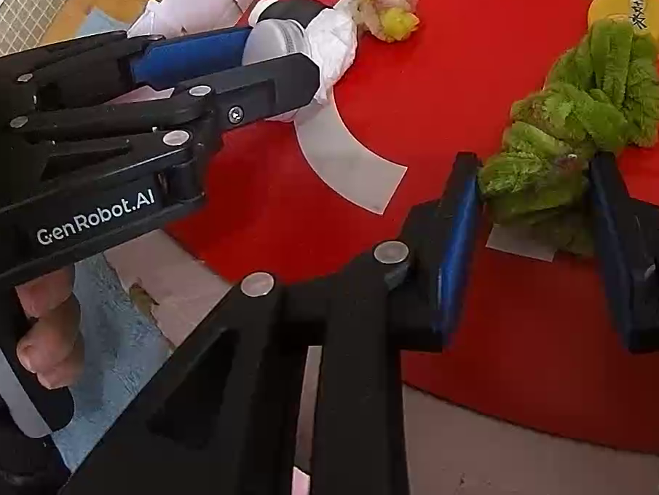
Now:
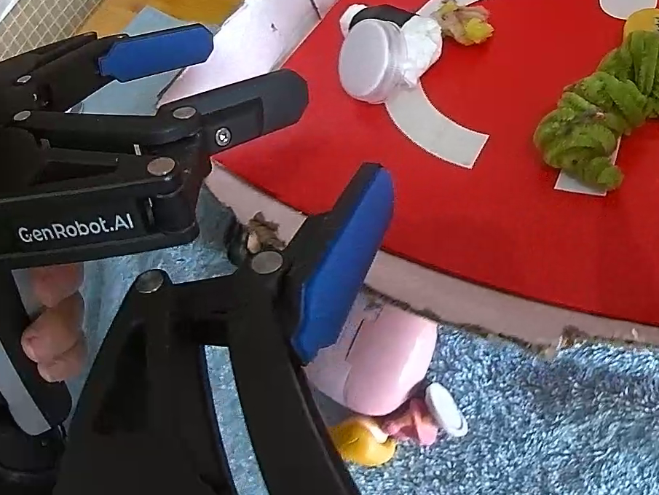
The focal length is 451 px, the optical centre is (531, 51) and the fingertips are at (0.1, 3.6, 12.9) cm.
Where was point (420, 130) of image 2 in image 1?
[328, 159]
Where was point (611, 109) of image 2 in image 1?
[582, 142]
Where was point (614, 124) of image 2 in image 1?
[583, 161]
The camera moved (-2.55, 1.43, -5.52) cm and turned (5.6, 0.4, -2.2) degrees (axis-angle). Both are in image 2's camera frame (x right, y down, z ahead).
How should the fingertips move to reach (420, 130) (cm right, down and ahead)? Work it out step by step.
Same point in image 1: (328, 159)
Lens distortion: too large to triangulate
Depth ≈ 19.8 cm
Right of the camera ≈ -5.1 cm
Down from the camera ≈ 3.6 cm
From the fingertips = (right, down, depth) - fingertips = (-5.1, 3.6, 19.8) - (0.1, 3.6, 12.9) = (-5.2, 0.0, 6.9) cm
Would closing now pinch that exact spot? no
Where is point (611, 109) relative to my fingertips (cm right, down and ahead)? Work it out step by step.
Same point in image 1: (582, 142)
Lens distortion: small
With the camera's turn undone = (582, 142) rotated by (-5.6, -0.4, 2.2) degrees = (576, 191)
Shift in y = 191 - 109 = 82 px
Pixels from centre = 191 - 51 = 140 px
Depth = (focal length * move down - pixels from centre * move ahead) / shift = (451 * 1.43 - 140 * (-5.52)) / 82 = (644.93 - (-772.8)) / 82 = 1417.73 / 82 = 17.3 cm
Right of the camera = (x - centre x) * depth / focal length = (611 - 531) * 17.3 / 451 = 3.1 cm
Down from the camera = (y - centre y) * depth / focal length = (109 - 51) * 17.3 / 451 = 2.2 cm
From the fingertips = (right, down, depth) - fingertips = (3.1, 2.2, 17.3) - (0.1, 3.6, 12.9) = (3.0, -1.4, 4.4) cm
Would closing now pinch that exact spot? no
